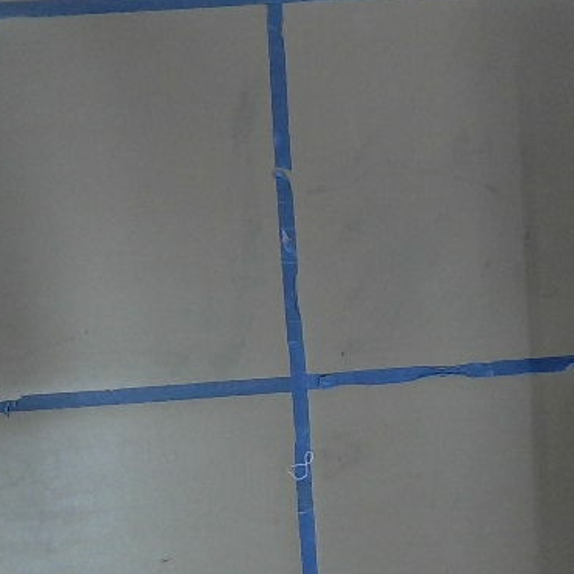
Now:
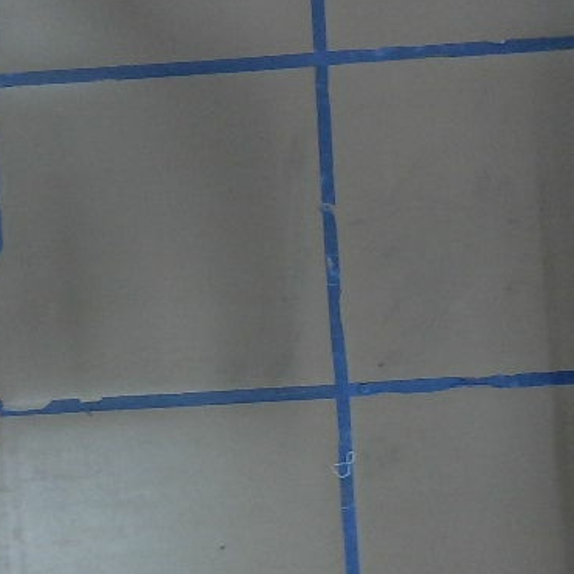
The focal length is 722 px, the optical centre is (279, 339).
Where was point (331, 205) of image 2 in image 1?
[286, 170]
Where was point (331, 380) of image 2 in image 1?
[286, 372]
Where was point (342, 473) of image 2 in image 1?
[299, 475]
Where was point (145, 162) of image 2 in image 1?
[64, 117]
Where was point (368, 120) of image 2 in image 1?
[328, 69]
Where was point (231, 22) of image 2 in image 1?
out of view
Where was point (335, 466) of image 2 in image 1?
[292, 467]
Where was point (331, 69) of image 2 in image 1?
[285, 7]
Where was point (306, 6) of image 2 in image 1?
out of view
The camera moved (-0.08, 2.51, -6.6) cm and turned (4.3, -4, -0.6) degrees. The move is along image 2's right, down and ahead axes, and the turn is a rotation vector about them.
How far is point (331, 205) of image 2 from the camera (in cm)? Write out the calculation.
In image 1: (286, 170)
Lens distortion: small
With the camera's turn undone = (286, 170) rotated by (-4.3, 4, 0.6) degrees = (338, 226)
Parallax in y = 226 - 205 = 21 px
Pixels from centre = 226 - 339 = -113 px
Depth = (focal length * move down - pixels from centre * move ahead) / parallax = (722 * 2.51 - (-113) * (-6.6)) / 21 = (1812.22 - 745.8) / 21 = 1066.42 / 21 = 50.8 cm
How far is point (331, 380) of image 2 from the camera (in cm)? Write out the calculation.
In image 1: (286, 372)
Lens distortion: small
With the camera's turn undone = (286, 372) rotated by (-4.3, 4, 0.6) degrees = (336, 427)
Parallax in y = 427 - 380 = 47 px
Pixels from centre = 427 - 339 = 88 px
Depth = (focal length * move down - pixels from centre * move ahead) / parallax = (722 * 2.51 - 88 * (-6.6)) / 47 = (1812.22 - (-580.8)) / 47 = 2393.02 / 47 = 50.9 cm
